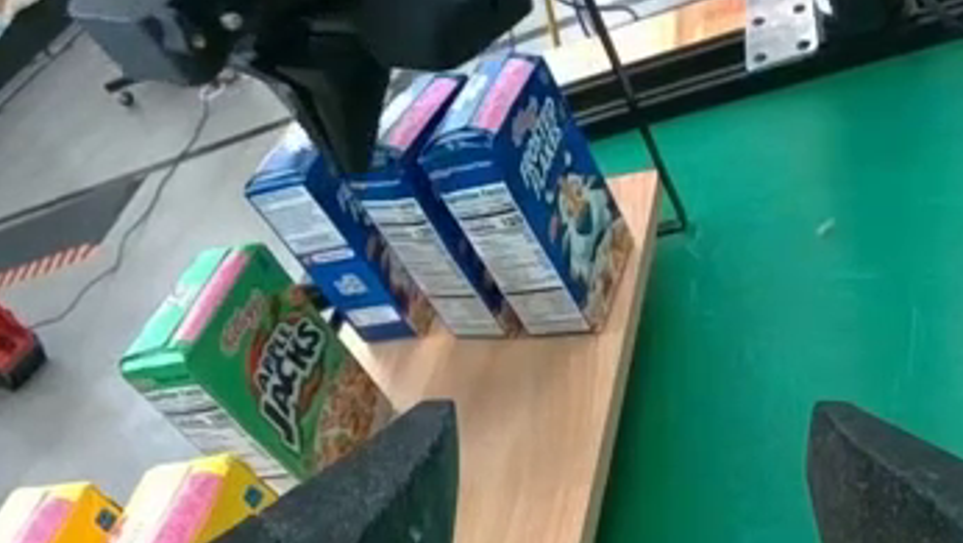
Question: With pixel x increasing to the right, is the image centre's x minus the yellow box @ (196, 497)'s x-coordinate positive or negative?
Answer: Positive.

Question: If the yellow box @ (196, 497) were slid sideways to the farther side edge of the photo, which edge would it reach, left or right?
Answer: Right.

